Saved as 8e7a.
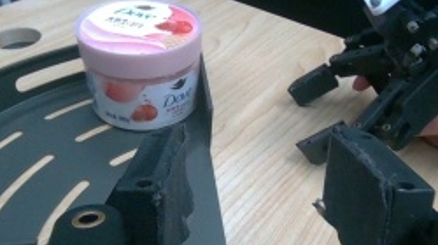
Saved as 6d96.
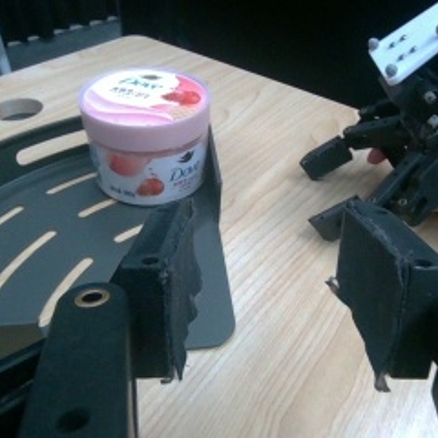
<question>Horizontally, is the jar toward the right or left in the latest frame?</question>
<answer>Left.</answer>
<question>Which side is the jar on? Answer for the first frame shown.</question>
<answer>Left.</answer>
